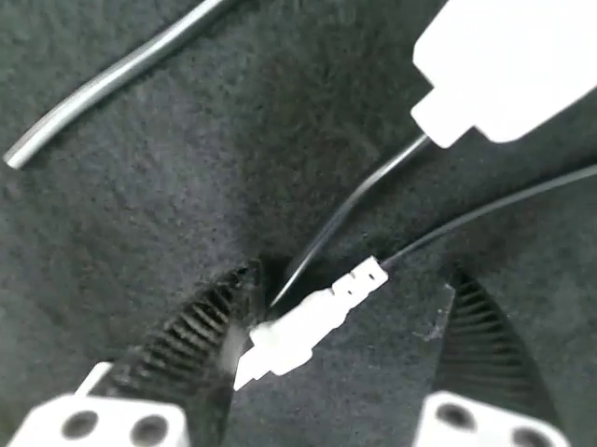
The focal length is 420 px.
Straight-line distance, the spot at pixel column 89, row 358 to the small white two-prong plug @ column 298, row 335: 0.077 metres.
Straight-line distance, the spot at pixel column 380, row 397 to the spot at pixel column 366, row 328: 0.031 metres.
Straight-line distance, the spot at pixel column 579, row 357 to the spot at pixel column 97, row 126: 0.155 metres.
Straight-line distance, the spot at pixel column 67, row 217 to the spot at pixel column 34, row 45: 0.046 metres.
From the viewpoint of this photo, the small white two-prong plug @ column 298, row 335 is 0.120 metres away.
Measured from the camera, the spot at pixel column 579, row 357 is 0.132 metres away.
